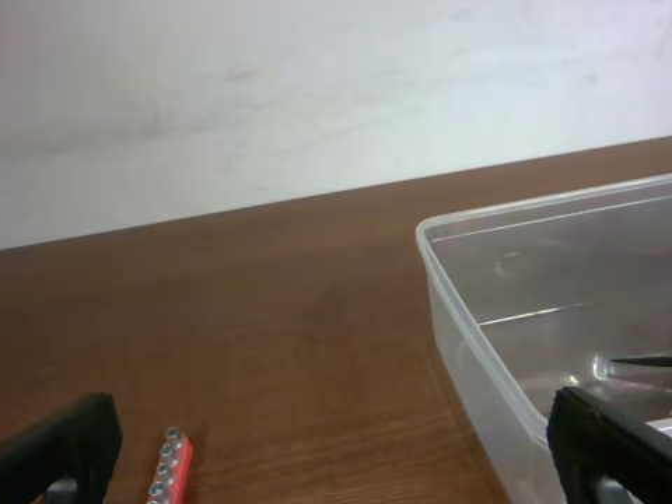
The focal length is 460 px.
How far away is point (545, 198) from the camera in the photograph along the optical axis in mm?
313

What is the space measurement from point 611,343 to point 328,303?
225 mm

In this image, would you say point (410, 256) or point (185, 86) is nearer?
point (410, 256)

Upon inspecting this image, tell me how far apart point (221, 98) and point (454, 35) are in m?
0.297

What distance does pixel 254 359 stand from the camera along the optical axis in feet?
1.190

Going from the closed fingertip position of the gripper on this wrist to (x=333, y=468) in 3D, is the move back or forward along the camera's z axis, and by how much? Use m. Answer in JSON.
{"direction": "forward", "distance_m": 0.175}

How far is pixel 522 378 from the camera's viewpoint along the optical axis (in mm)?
310

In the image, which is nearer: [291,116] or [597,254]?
[597,254]

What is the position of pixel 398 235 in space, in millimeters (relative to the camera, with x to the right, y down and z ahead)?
(68, -18, 502)

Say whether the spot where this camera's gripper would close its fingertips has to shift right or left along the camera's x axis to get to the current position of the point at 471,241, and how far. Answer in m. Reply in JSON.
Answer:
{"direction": "right", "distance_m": 0.095}

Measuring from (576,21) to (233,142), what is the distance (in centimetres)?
45.9

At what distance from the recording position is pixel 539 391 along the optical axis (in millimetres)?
299

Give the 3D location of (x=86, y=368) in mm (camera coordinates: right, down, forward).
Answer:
(-211, 99, 382)

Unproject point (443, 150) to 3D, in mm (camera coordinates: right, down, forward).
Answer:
(147, -139, 622)

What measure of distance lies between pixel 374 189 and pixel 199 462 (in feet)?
1.379

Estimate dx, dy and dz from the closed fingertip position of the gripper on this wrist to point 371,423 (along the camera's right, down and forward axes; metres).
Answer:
(0.024, 0.077, 0.199)

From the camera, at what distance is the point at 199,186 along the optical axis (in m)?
0.610

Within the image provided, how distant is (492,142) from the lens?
2.050 ft

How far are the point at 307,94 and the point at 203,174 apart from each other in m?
0.171

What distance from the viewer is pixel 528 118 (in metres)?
0.615

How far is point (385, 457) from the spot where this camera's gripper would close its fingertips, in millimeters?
200

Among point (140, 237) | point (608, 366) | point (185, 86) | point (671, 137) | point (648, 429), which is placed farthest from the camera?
point (671, 137)

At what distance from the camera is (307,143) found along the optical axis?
1.964 feet

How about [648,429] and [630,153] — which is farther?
[630,153]

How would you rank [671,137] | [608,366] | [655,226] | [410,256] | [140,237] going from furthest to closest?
[671,137] > [140,237] > [410,256] > [655,226] > [608,366]

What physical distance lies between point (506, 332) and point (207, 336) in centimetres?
24.7

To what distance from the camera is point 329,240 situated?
20.23 inches
